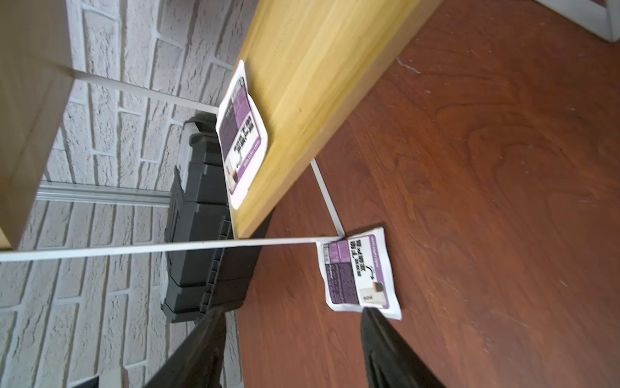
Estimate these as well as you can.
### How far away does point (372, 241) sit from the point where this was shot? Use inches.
11.5 inches.

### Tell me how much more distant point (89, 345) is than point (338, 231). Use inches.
5.2 inches.

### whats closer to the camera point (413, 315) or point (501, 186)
Point (501, 186).

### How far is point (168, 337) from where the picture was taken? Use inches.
22.5 inches.

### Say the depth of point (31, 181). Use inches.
6.1 inches.

